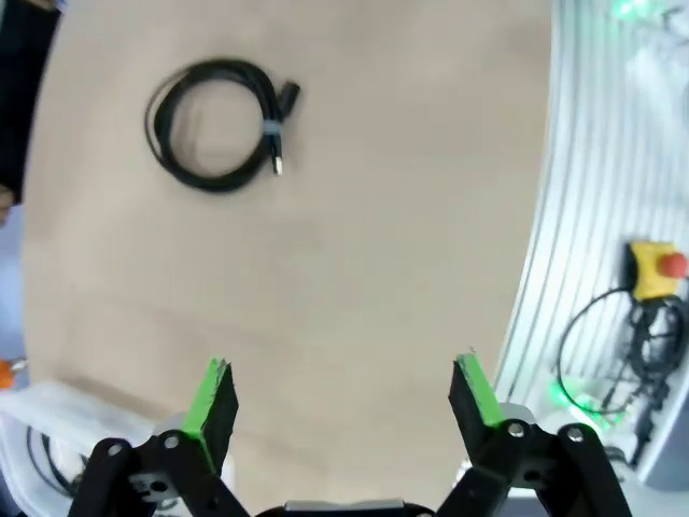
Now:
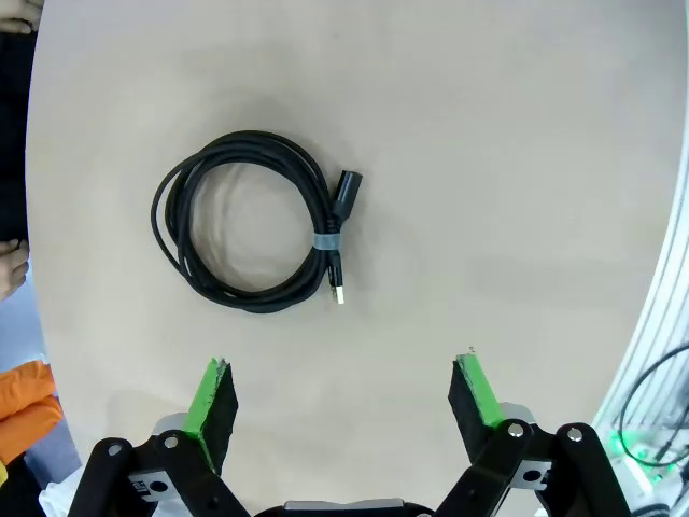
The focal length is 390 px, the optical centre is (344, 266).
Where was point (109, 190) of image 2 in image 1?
[110, 108]
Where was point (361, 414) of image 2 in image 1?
[294, 293]
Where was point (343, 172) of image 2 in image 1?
[287, 83]
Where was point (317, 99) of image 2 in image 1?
[273, 40]
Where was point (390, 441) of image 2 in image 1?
[320, 324]
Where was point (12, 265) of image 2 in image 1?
[1, 200]
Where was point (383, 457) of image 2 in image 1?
[315, 344]
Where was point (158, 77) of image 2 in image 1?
[163, 27]
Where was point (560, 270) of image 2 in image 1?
[455, 161]
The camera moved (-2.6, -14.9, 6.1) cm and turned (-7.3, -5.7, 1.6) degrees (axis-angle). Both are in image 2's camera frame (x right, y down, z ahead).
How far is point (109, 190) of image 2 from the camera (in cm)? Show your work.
In image 1: (110, 108)
Lens distortion: too large to triangulate
Depth: about 29.4 cm
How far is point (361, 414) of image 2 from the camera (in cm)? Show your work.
In image 1: (294, 293)
Lens distortion: too large to triangulate
Depth: about 32.1 cm
